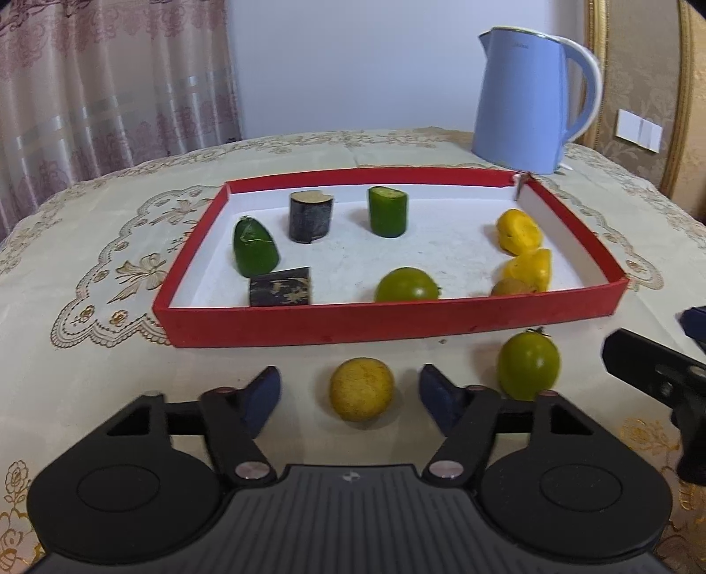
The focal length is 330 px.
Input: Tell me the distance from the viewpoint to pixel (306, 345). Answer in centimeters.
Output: 18.6
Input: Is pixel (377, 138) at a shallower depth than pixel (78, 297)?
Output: no
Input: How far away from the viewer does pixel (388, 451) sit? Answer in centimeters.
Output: 13.7
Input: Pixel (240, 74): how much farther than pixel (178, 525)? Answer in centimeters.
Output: 100.2
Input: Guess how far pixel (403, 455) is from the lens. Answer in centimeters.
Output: 13.4
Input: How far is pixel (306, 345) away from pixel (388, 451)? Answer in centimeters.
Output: 7.7
